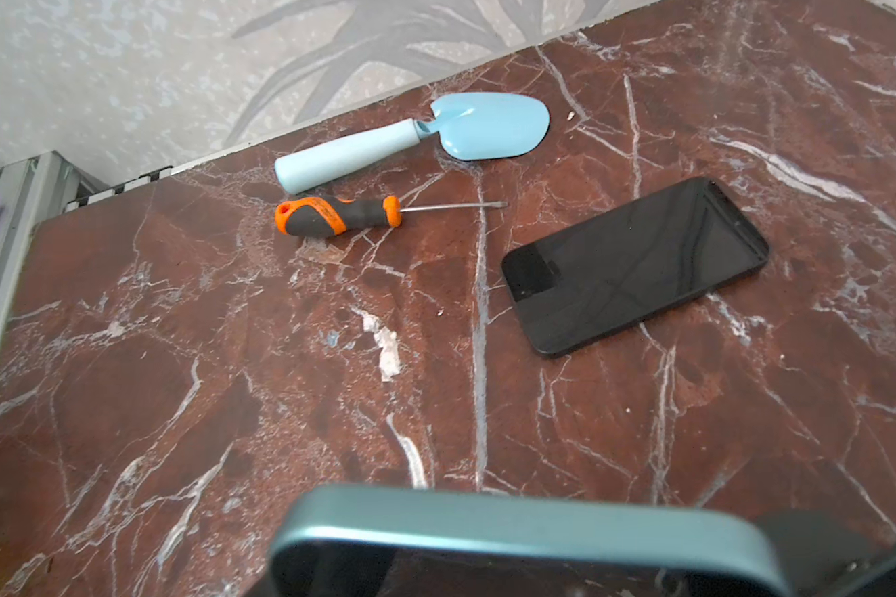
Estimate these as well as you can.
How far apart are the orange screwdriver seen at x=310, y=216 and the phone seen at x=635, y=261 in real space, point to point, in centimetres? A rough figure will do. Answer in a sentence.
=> The orange screwdriver seen at x=310, y=216 and the phone seen at x=635, y=261 sit about 21 centimetres from each other.
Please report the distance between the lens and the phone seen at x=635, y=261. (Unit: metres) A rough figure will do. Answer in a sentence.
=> The phone seen at x=635, y=261 appears at a camera distance of 0.27 metres.
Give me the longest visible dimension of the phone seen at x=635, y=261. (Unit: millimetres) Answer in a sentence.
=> In the real world, the longest dimension of the phone seen at x=635, y=261 is about 146 millimetres.
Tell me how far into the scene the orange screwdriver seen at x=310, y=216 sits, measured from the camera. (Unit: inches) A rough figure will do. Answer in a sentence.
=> Measured from the camera, the orange screwdriver seen at x=310, y=216 is 12 inches away.
